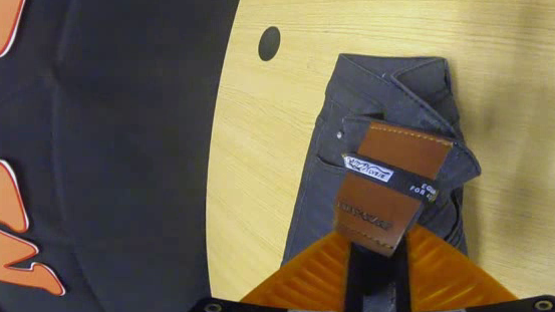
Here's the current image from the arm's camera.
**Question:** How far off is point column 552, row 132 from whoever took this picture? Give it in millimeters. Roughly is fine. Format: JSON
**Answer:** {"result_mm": 166}

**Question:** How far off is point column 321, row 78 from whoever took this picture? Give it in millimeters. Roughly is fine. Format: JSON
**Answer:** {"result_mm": 350}

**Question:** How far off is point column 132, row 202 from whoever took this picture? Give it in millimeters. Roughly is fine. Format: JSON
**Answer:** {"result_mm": 538}

